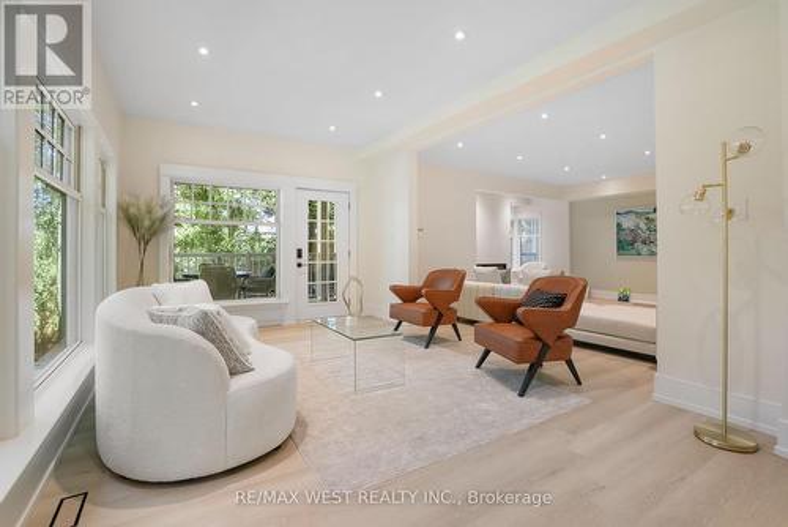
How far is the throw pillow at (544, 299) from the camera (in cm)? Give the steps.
Opposite edges: (523, 297), (565, 299)
True span ≈ 36.9 cm
Span in pixels = sqrt((565 - 523)^2 + (299 - 297)^2) = 42 px
Focal length ≈ 360 px
Distance from the camera = focal length * true span / span in pixels = 360 * 36.9 / 42 = 316.3 cm
